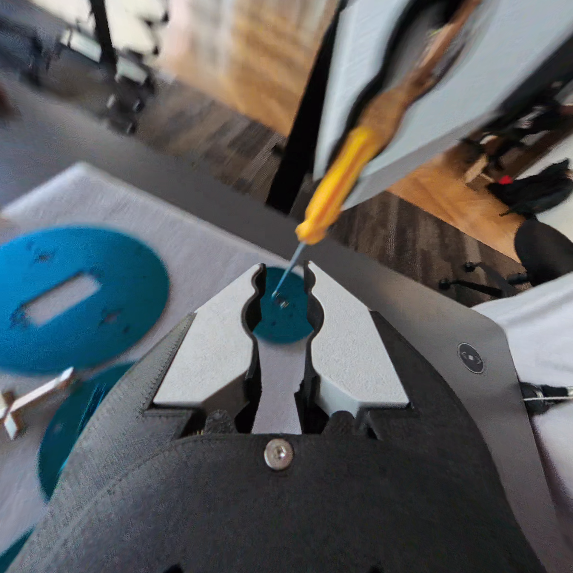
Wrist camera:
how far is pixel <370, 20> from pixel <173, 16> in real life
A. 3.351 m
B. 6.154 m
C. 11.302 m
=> A
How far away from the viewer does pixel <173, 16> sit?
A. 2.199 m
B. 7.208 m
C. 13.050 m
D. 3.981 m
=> A
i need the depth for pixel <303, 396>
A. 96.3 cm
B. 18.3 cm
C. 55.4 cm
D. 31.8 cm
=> B
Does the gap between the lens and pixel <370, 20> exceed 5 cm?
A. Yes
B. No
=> A
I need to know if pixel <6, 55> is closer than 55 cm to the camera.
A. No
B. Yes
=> A
